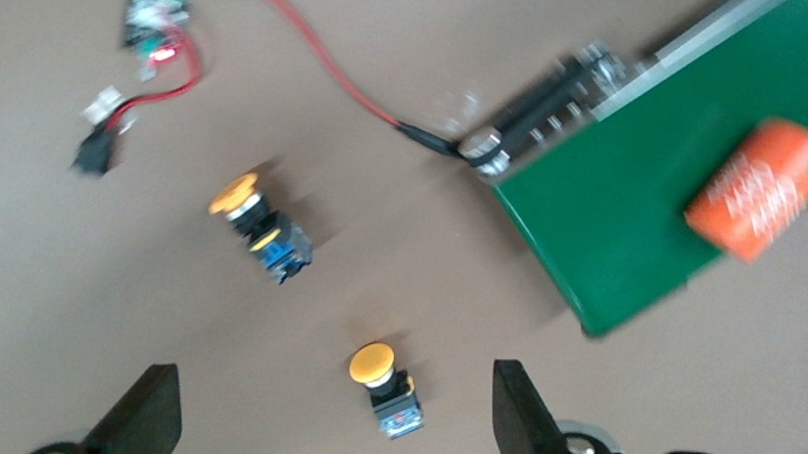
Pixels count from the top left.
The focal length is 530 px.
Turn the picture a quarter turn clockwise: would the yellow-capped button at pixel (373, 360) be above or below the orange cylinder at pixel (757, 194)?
Above
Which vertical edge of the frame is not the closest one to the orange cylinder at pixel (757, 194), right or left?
Left
